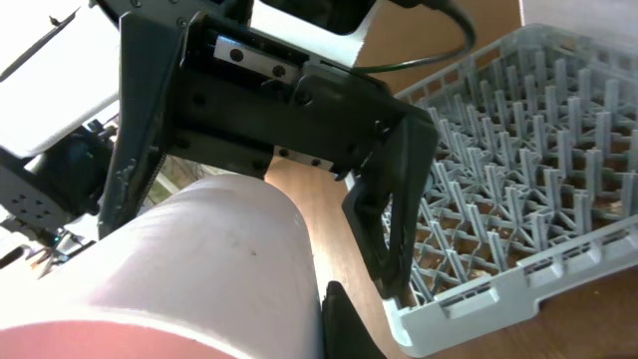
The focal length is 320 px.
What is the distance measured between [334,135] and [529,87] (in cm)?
60.0

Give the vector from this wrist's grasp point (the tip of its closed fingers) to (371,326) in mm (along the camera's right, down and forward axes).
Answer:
(83, 188, 390)

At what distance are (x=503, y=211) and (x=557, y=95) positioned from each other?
27.7 cm

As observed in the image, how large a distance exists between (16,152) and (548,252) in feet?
1.715

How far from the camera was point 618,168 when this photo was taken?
0.459 meters

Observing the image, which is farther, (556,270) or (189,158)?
(556,270)

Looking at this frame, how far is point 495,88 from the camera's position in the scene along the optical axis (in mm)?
680

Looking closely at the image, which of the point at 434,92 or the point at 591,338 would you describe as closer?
the point at 591,338

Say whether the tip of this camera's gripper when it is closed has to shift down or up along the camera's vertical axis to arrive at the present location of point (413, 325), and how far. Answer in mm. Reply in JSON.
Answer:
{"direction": "down", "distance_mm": 137}

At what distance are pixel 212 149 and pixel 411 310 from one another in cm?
30.7

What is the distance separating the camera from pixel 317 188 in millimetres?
803

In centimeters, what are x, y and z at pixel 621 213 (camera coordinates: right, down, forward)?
(39.4, 4.5, 41.3)

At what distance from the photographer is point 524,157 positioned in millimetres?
467

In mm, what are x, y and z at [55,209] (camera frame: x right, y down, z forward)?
(-255, 31, 312)

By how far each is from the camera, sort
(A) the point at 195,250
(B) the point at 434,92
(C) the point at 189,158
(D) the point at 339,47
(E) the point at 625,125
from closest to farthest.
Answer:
(A) the point at 195,250 → (D) the point at 339,47 → (C) the point at 189,158 → (E) the point at 625,125 → (B) the point at 434,92

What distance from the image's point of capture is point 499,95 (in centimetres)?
59.4

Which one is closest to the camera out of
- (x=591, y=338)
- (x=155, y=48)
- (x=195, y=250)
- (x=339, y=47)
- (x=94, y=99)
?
(x=195, y=250)

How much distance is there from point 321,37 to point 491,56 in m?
0.700

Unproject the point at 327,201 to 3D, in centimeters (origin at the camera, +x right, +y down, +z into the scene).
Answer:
(2.6, 5.4, 74.6)

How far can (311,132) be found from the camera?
6.47 inches

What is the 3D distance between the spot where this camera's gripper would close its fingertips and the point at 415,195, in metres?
0.065

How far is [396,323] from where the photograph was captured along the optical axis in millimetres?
431

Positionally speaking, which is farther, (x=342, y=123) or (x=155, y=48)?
(x=342, y=123)

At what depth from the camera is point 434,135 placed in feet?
0.499

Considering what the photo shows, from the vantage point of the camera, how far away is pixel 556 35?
61.2 centimetres

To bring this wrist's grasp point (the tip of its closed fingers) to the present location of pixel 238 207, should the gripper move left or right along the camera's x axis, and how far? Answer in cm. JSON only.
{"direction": "left", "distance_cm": 2.1}

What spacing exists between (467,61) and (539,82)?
148 millimetres
